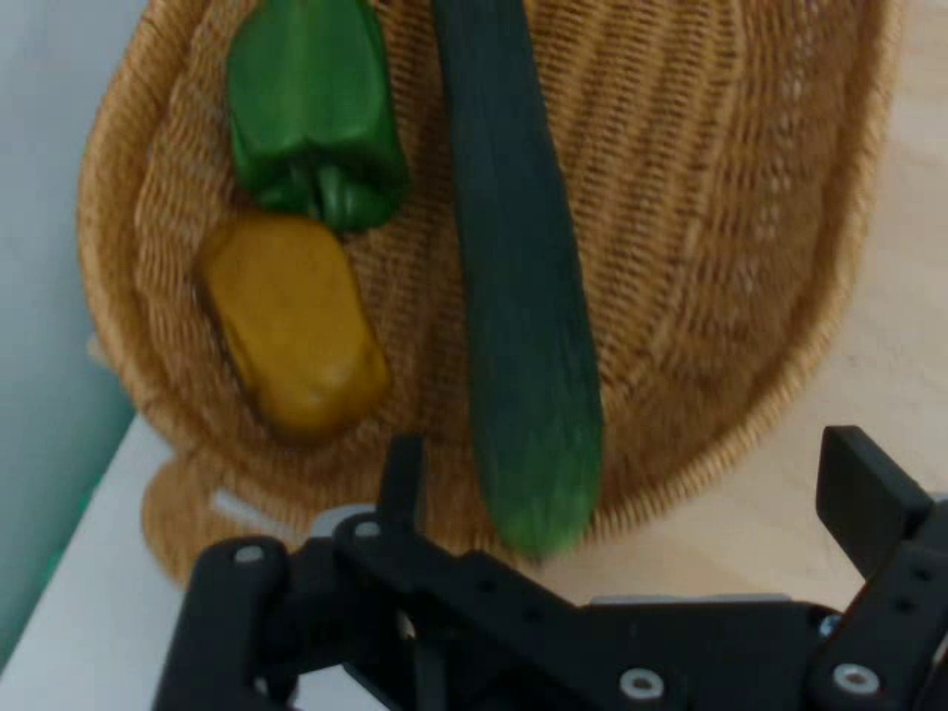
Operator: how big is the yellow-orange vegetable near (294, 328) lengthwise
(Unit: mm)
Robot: around 87 millimetres
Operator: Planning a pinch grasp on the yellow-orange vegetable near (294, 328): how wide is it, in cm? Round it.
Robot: I'd estimate 5 centimetres.
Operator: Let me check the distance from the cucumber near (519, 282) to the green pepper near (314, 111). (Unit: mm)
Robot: That's roughly 106 millimetres.
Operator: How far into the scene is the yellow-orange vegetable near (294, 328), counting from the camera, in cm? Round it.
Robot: Looks like 31 centimetres.
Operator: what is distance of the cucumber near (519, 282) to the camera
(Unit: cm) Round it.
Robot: Its depth is about 27 centimetres.
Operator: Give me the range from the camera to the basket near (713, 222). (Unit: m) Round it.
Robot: Somewhere near 0.36 metres.
